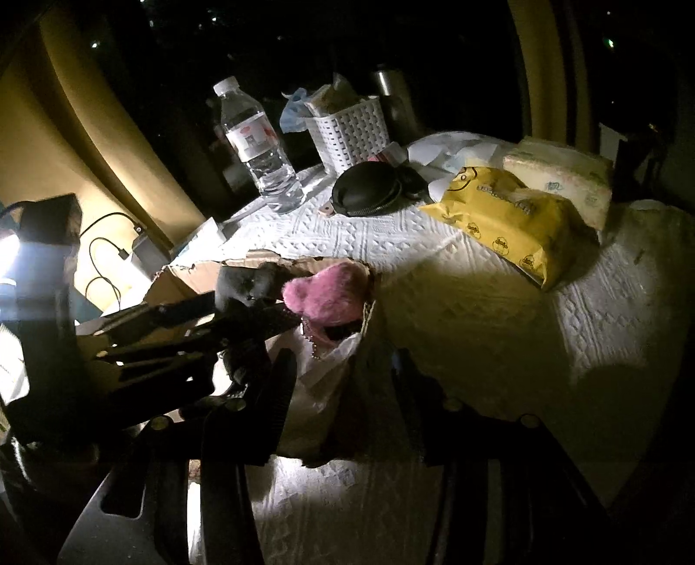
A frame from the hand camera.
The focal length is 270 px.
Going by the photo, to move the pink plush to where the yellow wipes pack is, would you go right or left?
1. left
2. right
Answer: 2. right
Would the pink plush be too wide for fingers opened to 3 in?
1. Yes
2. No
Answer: 2. No
